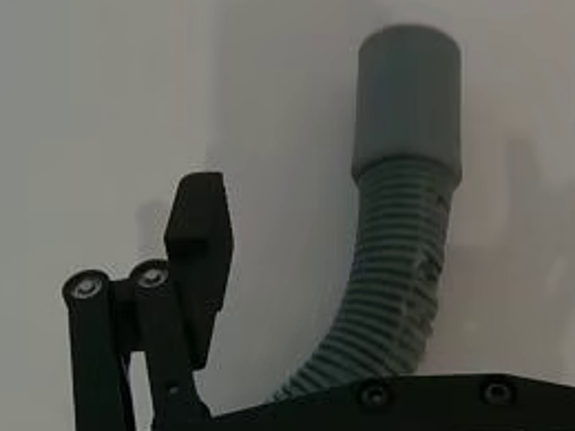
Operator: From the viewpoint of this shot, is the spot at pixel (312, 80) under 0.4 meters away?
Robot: Yes.
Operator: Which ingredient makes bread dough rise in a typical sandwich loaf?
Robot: Yeast
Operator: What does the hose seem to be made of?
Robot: It seems to be made of plastic.
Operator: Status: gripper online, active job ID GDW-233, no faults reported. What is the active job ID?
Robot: The active job ID is GDW-233.
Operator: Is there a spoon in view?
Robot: No, there is no spoon in view.
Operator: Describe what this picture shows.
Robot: A grey ribbed hose with a smooth end lies on a pale surface, with black gripper parts along the bottom and left.
